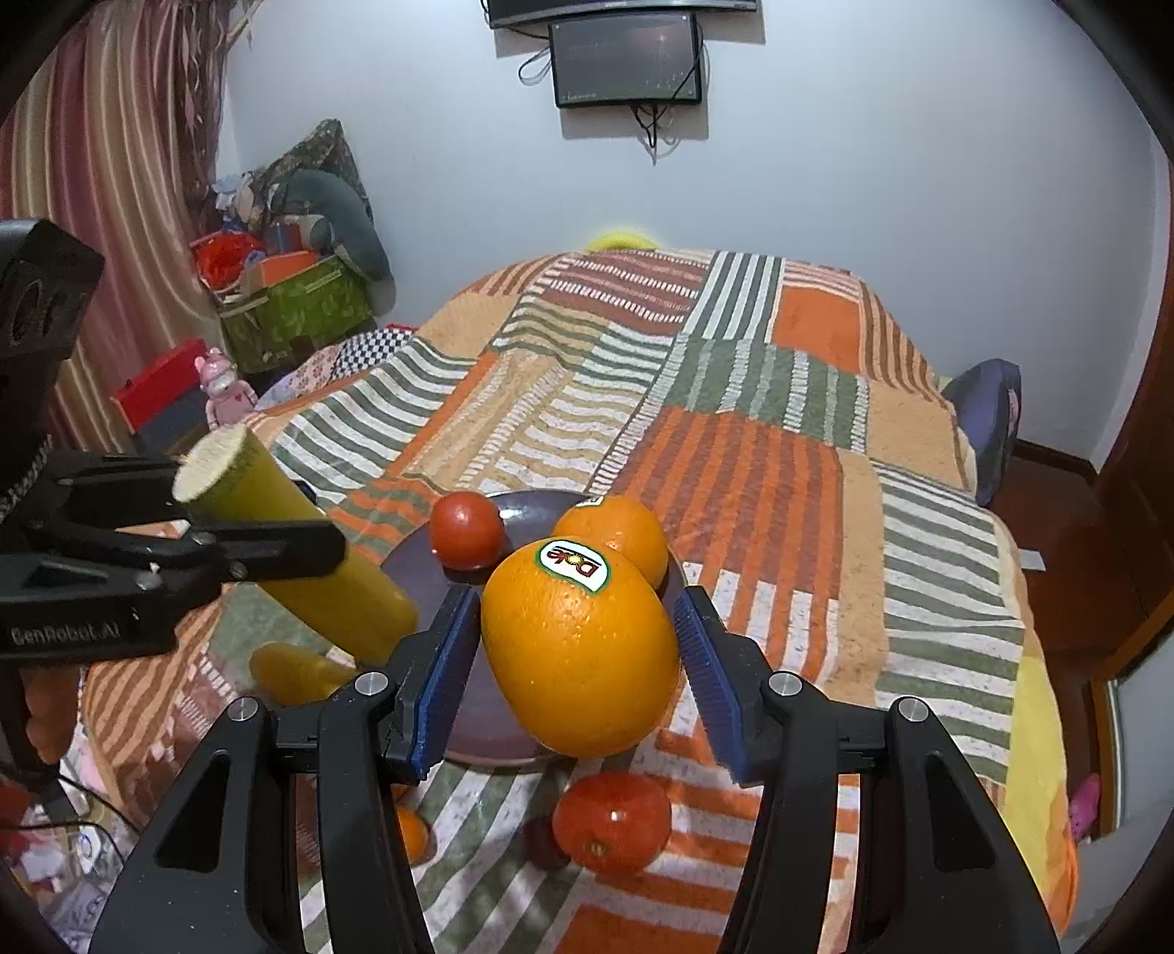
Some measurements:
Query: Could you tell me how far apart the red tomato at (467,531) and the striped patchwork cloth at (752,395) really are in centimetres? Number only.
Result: 29.6
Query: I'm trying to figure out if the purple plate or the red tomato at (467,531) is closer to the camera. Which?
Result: purple plate
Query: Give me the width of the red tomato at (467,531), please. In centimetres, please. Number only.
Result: 4.7
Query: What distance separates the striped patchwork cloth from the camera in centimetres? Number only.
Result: 40.5
